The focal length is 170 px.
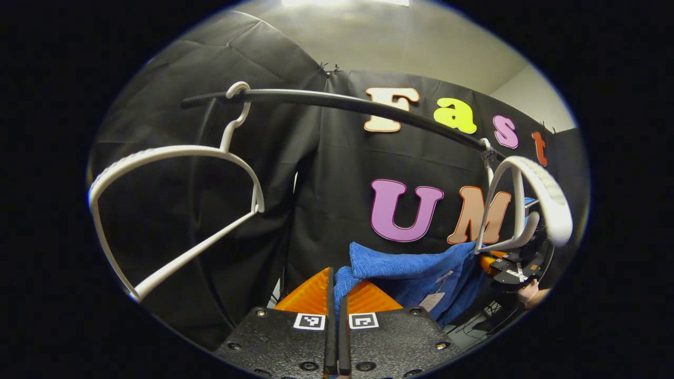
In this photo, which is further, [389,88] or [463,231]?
[389,88]

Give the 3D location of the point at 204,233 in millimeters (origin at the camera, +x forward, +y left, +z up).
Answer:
(345, 366, -133)

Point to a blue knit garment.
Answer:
(410,269)

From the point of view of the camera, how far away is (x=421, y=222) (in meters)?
0.62

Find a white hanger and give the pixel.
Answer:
[552,204]

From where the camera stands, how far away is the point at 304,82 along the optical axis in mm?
630

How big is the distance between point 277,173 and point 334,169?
10.06 inches

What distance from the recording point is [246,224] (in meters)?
0.49

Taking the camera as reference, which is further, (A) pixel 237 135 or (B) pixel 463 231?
(B) pixel 463 231

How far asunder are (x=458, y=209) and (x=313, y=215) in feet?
2.14

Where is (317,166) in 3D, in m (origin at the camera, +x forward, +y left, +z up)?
(0.766, 0.089, 0.134)

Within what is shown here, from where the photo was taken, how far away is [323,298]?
9.0 cm

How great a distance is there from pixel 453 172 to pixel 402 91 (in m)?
0.51

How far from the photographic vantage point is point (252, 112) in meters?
0.44

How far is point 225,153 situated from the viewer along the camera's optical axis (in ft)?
0.42

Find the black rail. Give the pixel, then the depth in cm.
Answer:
[342, 101], 13.8 cm

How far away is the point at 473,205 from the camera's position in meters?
0.55

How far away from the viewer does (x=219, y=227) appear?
39.5 cm

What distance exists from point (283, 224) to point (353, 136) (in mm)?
543

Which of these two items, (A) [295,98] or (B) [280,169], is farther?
(B) [280,169]
